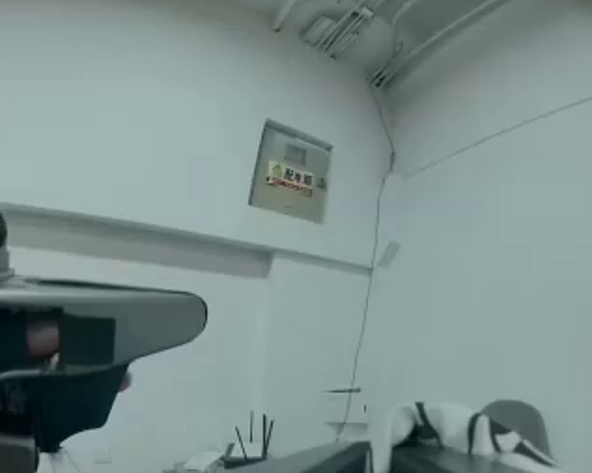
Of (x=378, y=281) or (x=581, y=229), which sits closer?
(x=581, y=229)

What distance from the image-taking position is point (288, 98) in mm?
1992

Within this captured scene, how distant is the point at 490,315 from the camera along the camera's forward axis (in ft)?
3.688

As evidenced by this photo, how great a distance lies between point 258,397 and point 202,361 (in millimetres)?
377

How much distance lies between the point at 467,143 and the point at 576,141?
67.6 cm

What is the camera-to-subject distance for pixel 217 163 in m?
1.676

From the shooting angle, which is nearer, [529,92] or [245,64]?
[529,92]

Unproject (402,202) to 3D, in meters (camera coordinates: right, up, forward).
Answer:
(0.760, 0.266, 1.989)

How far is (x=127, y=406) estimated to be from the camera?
124.4 centimetres

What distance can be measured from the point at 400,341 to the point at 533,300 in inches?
34.82

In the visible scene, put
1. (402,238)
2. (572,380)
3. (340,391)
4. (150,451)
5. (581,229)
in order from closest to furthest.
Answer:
1. (572,380)
2. (581,229)
3. (150,451)
4. (340,391)
5. (402,238)

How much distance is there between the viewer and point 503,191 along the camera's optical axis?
1256 millimetres

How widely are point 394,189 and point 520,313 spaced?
1306 mm

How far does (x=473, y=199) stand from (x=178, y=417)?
2.032 metres

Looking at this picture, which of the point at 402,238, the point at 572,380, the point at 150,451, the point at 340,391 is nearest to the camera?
the point at 572,380

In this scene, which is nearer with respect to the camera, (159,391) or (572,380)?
(572,380)

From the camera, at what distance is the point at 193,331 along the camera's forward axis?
15.2 centimetres

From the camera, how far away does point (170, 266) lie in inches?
61.30

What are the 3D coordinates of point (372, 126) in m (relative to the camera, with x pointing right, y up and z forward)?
(0.588, 0.920, 2.264)

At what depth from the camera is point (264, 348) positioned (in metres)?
1.541

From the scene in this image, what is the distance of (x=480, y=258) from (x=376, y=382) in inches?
42.40

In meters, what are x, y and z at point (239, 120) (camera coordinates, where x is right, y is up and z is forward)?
(-0.358, 0.717, 1.802)

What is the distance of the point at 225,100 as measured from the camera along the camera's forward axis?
179.7 cm
